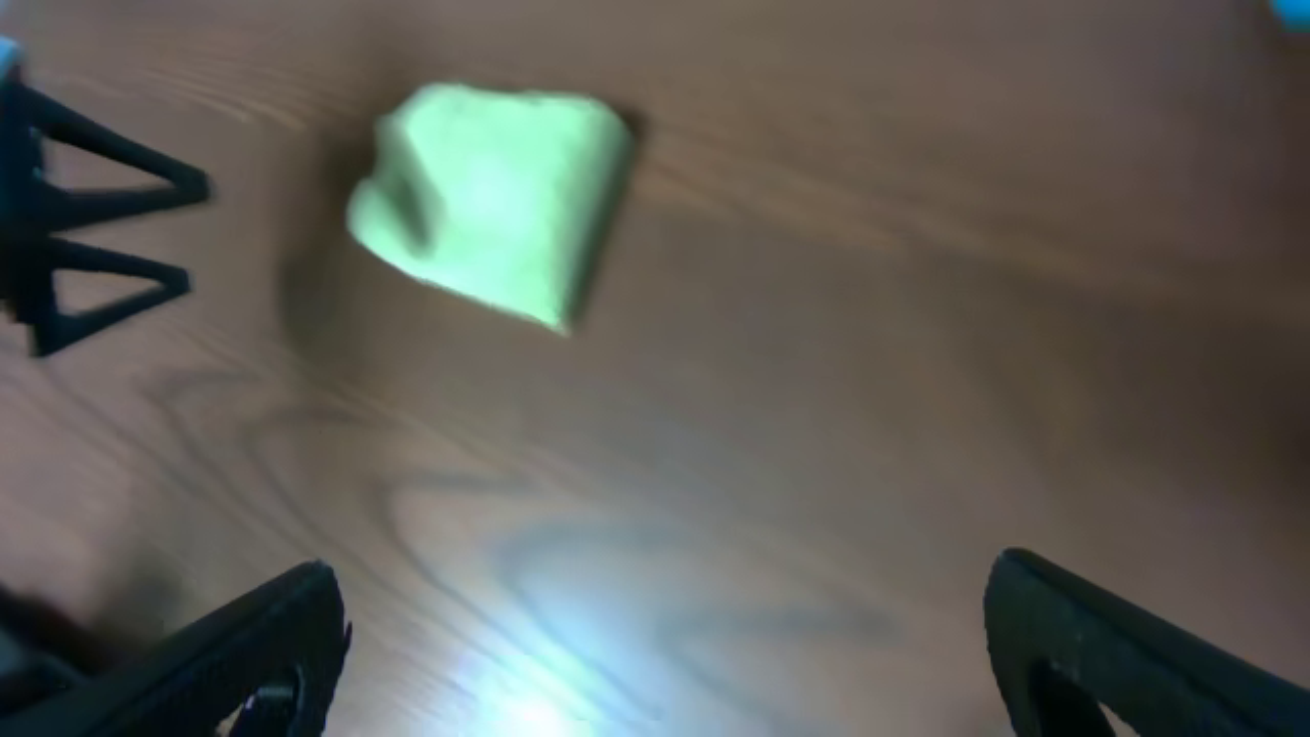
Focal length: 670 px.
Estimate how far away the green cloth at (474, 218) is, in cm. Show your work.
True size ≈ 12.2 cm
Endpoints: (449, 290), (518, 95)
Size in pixels = √((518 − 449)² + (290 − 95)²) = 207 px
Distance from the camera = focal length × true size ÷ size in pixels = 670 × 12.2 ÷ 207 = 39.5 cm
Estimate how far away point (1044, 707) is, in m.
0.079
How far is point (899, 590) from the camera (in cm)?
30.0
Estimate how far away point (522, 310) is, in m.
0.384
